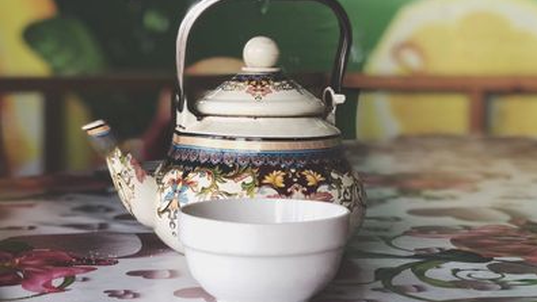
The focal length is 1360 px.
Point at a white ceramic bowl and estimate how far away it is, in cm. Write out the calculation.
Location: (263, 249)
Edges: (185, 249), (342, 249)
Size in pixels = 342 - 185 = 157 px
True size ≈ 10.8 cm
Depth = focal length · true size / size in pixels = 1360 · 10.8 / 157 = 93.6 cm
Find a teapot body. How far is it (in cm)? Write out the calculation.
Location: (255, 175)
Edges: (157, 178), (353, 169)
Size in pixels = √((353 - 157)² + (178 - 169)²) = 196 px
True size ≈ 15.3 cm
Depth = focal length · true size / size in pixels = 1360 · 15.3 / 196 = 106.2 cm
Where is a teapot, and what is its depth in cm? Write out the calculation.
Location: (243, 133)
Edges: (121, 198), (343, 73)
Size in pixels = √((343 - 121)² + (198 - 73)²) = 255 px
True size ≈ 20.2 cm
Depth = focal length · true size / size in pixels = 1360 · 20.2 / 255 = 107.7 cm
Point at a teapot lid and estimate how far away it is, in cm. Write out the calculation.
Location: (261, 88)
Edges: (201, 99), (322, 102)
Size in pixels = √((322 - 201)² + (102 - 99)²) = 121 px
True size ≈ 9.7 cm
Depth = focal length · true size / size in pixels = 1360 · 9.7 / 121 = 109.0 cm
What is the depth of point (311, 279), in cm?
94.3
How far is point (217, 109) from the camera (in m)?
1.086
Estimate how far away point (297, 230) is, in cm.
92.9
